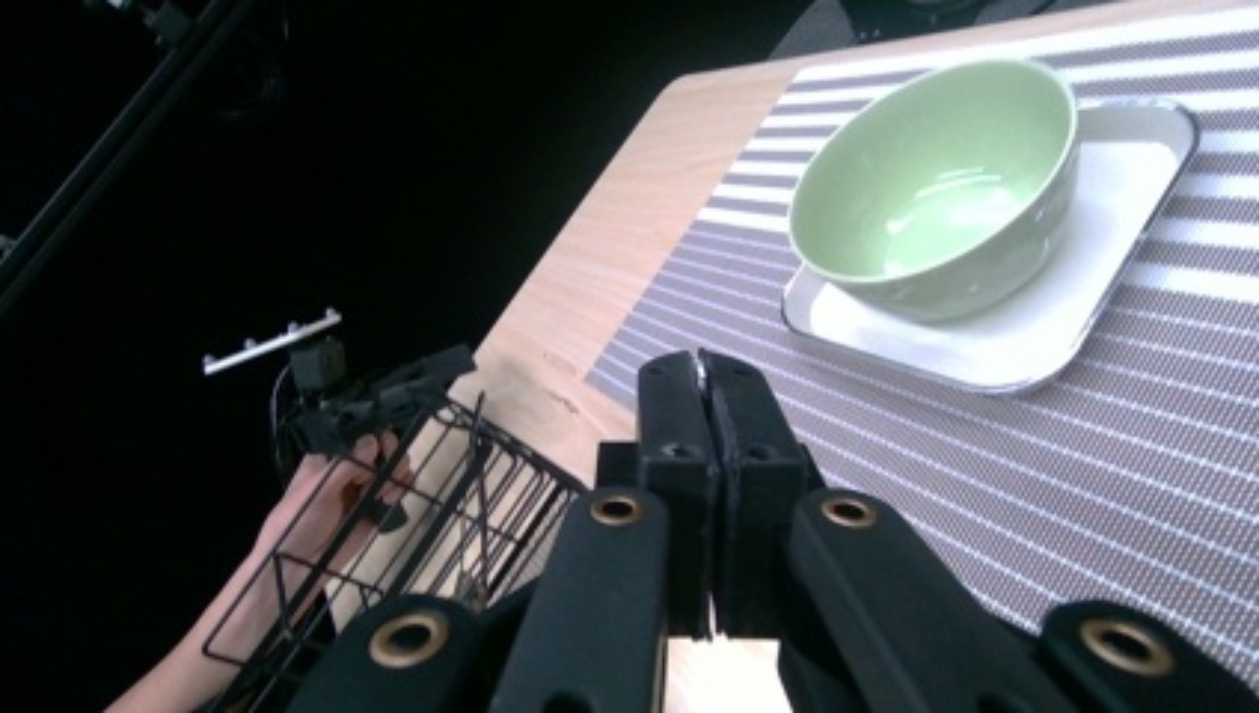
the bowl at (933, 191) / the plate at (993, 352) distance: 9.4 centimeters
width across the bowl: 11.7 centimeters
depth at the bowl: 32.6 centimeters
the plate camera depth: 27.8 centimeters
